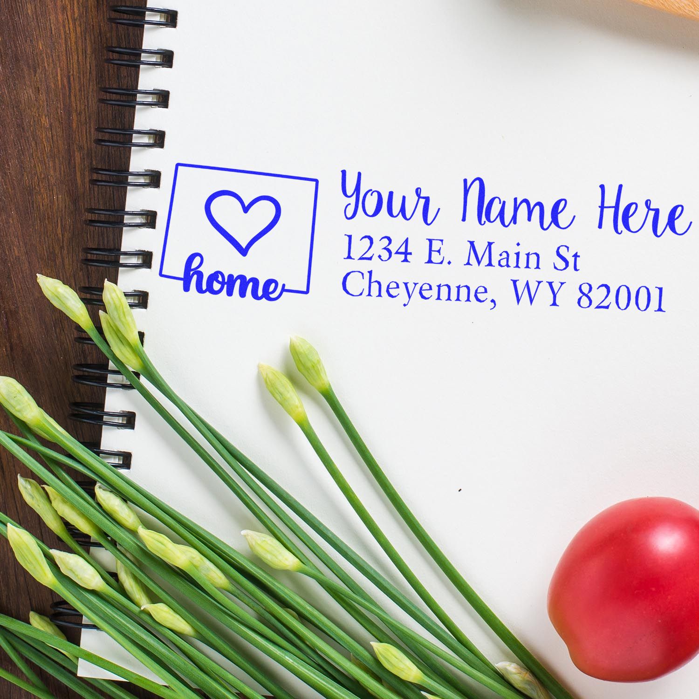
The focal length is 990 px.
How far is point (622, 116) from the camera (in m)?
0.321
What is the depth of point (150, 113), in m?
0.323
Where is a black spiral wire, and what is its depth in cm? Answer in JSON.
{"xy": [114, 252], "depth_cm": 32.3}
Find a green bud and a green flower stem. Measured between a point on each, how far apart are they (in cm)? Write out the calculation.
Green bud: pixel (120, 313), depth ≈ 30.6 cm
Green flower stem: pixel (280, 495), depth ≈ 30.9 cm
Gap across the image ≈ 7.5 cm
Depth gap = 30.9 - 30.6 = 0.3 cm
Straight-line distance = √(gap across the image² + depth gap²) = √(7.5² + 0.3²) = 7.5 cm
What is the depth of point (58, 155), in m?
0.342
